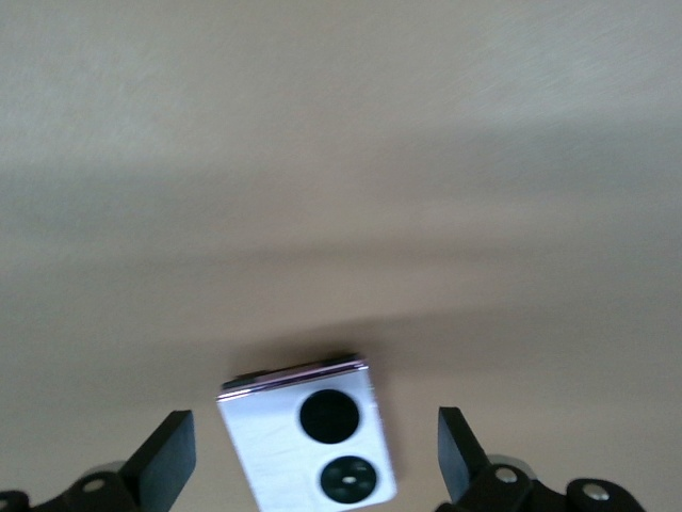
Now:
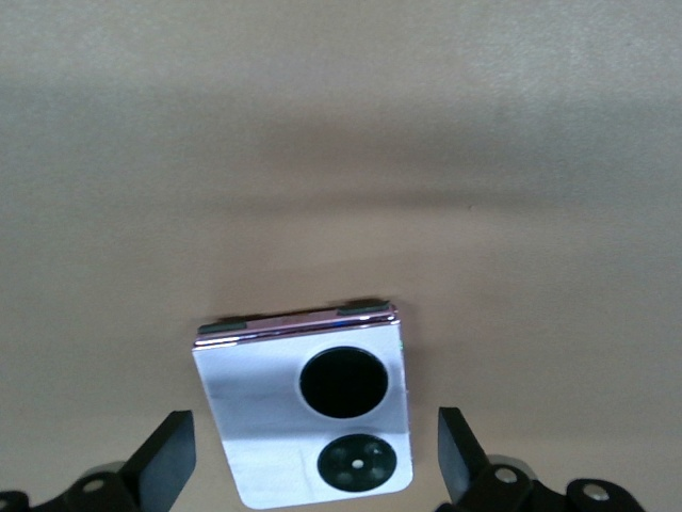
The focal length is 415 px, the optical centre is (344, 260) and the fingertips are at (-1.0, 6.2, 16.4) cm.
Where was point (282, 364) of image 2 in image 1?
[284, 406]
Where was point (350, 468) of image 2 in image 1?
[344, 484]
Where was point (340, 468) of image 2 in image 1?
[337, 485]
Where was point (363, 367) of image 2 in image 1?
[344, 403]
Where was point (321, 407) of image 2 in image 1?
[315, 436]
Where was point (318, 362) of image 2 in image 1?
[309, 402]
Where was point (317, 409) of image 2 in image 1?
[312, 438]
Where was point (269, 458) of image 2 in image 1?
[281, 480]
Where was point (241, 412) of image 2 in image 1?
[256, 445]
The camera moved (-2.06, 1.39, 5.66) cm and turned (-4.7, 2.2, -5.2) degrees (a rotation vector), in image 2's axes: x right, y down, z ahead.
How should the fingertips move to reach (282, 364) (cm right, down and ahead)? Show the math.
Match in image 1: (284, 406)
Lens distortion: small
With the camera's turn undone = (284, 406) rotated by (4.7, -2.2, 5.2) degrees = (258, 363)
Shift in x = 258 - 282 = -24 px
Pixels from centre = 258 - 344 = -86 px
Depth = (focal length × move right - pixels from centre × move ahead) / shift = (415 × (-2.06) - (-86) × 5.66) / (-24) = (-854.9 - (-486.76)) / (-24) = -368.14 / (-24) = 15.3 cm
Right of the camera = (x - centre x) × depth / focal length = (282 - 344) × 15.3 / 415 = -2.3 cm
Down from the camera = (y - centre y) × depth / focal length = (364 - 260) × 15.3 / 415 = 3.8 cm
From the fingertips = (right, down, depth) - fingertips = (-2.3, 3.8, 15.3) - (-1.0, 6.2, 16.4) = (-1.3, -2.4, -1.1) cm
If I closed now, would that point be between the fingertips? no
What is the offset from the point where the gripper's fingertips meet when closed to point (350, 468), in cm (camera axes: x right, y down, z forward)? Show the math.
Match in image 1: (344, 484)
Lens distortion: small
With the camera's turn undone = (344, 484) rotated by (4.7, -2.2, 5.2) degrees = (310, 441)
Shift in x = 310 - 350 = -40 px
Pixels from centre = 310 - 344 = -34 px
Depth = (focal length × move right - pixels from centre × move ahead) / shift = (415 × (-2.06) - (-34) × 5.66) / (-40) = (-854.9 - (-192.44)) / (-40) = -662.46 / (-40) = 16.6 cm
Right of the camera = (x - centre x) × depth / focal length = (350 - 344) × 16.6 / 415 = 0.2 cm
Down from the camera = (y - centre y) × depth / focal length = (468 - 260) × 16.6 / 415 = 8.3 cm
From the fingertips = (right, down, depth) - fingertips = (0.2, 8.3, 16.6) - (-1.0, 6.2, 16.4) = (1.2, 2.1, 0.2) cm
If I closed now, would that point be between the fingertips? no
